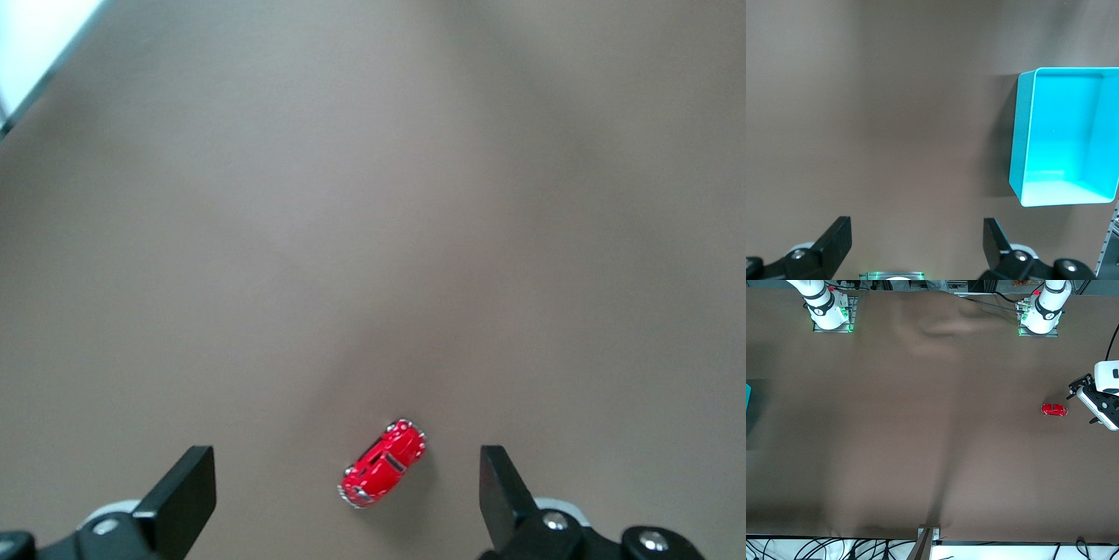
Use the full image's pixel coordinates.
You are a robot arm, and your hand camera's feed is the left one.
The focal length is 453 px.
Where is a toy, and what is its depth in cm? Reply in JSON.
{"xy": [383, 465], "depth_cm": 49.4}
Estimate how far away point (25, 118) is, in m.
0.47
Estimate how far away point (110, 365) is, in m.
0.49
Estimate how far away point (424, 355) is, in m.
0.52
